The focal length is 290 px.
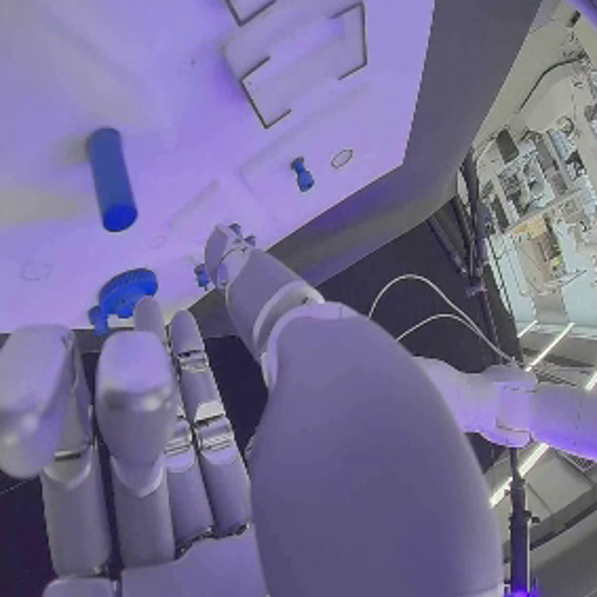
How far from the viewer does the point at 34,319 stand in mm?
185

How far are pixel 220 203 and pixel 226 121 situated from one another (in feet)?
0.246

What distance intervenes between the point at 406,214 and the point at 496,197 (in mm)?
2923

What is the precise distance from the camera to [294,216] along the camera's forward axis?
32.3 cm

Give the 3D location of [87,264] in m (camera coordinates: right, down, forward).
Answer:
(-0.168, -0.029, 0.191)

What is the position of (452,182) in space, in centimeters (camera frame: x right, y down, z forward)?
(31.5, -19.9, 53.6)

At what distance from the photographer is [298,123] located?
193mm

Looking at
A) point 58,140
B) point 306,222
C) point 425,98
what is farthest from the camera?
point 306,222

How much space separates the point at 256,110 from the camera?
14.4 cm

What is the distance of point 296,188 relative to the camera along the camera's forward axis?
0.878ft

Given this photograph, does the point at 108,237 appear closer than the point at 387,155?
Yes

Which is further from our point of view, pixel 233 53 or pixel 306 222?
pixel 306 222

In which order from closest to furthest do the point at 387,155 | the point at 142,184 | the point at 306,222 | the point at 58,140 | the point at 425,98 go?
1. the point at 58,140
2. the point at 142,184
3. the point at 425,98
4. the point at 387,155
5. the point at 306,222

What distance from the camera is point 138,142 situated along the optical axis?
13.6cm

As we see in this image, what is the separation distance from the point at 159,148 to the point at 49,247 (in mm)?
95

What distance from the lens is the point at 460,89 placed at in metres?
0.247

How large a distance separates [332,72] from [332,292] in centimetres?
60.3

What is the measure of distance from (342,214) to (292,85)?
0.878 ft

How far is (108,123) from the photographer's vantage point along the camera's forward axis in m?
0.113

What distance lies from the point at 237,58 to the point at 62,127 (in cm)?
8.5

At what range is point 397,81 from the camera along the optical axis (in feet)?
0.657

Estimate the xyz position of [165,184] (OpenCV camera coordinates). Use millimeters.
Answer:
(-88, -65, 178)

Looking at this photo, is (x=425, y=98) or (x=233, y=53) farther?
(x=425, y=98)
